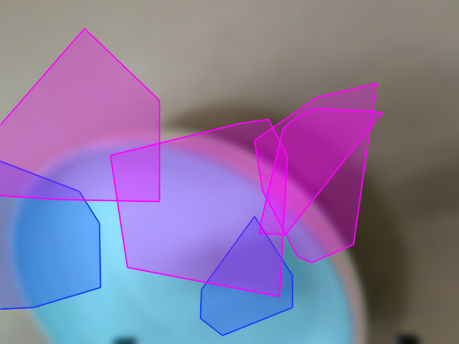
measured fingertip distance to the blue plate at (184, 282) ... 11.2 cm
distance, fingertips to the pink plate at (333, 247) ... 5.6 cm
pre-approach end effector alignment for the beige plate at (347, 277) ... 3.3 cm right, 1.0 cm up
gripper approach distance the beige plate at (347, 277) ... 4.3 cm
